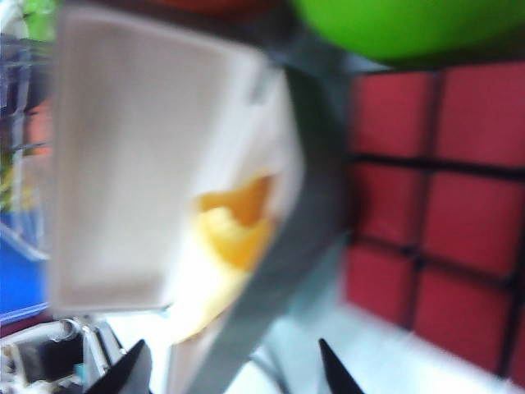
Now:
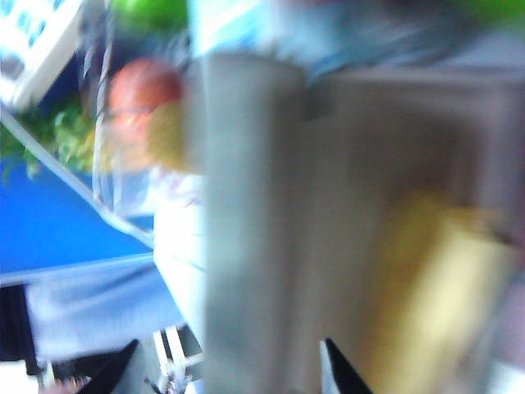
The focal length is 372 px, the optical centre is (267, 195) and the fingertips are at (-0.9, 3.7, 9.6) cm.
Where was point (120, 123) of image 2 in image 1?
[39, 156]
